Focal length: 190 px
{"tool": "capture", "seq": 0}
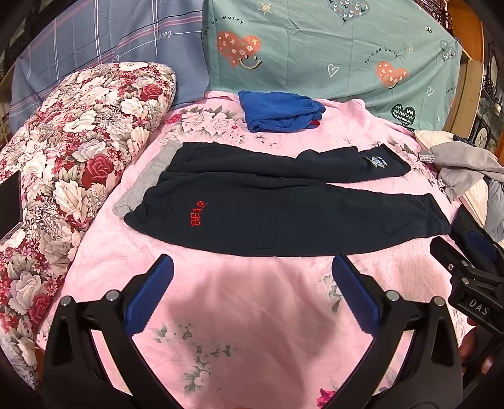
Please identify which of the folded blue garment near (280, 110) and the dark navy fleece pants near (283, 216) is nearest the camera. The dark navy fleece pants
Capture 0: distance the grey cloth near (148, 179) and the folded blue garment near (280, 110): 36.2 centimetres
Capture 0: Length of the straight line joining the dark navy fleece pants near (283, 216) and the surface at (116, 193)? 31.9 centimetres
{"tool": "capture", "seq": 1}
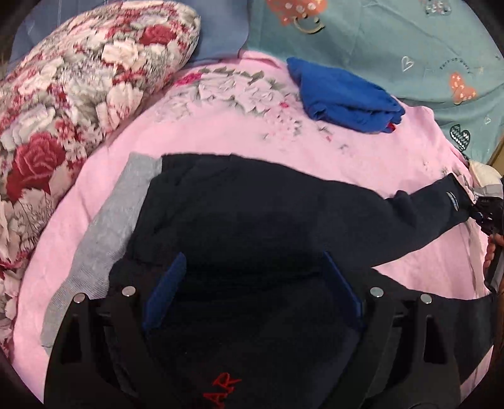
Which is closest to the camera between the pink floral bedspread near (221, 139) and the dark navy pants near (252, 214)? The dark navy pants
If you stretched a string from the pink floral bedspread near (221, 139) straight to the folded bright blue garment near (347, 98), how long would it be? 21.4 centimetres
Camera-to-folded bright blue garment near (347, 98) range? 25.5 centimetres
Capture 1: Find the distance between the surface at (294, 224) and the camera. 14.8 centimetres
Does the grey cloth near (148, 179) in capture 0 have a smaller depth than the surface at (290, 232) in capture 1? No
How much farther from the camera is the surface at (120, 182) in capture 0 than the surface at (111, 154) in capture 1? 15.6 centimetres
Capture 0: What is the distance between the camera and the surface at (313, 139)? 47.7 centimetres
